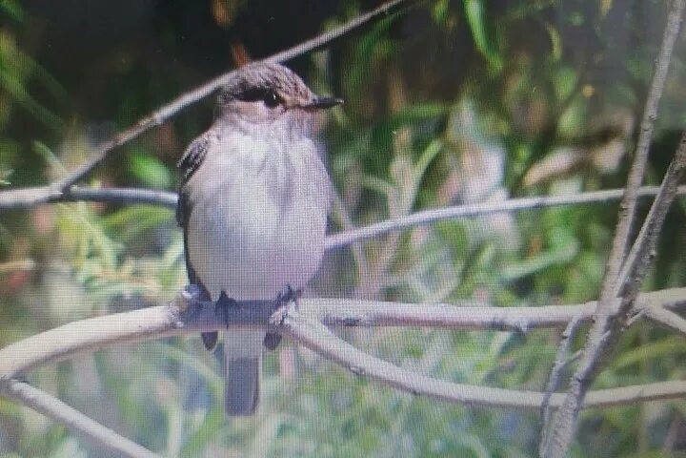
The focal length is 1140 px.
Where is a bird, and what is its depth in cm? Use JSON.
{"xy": [253, 209], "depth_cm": 42.3}
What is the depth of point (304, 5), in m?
0.43
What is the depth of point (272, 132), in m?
0.42
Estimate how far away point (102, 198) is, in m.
0.43
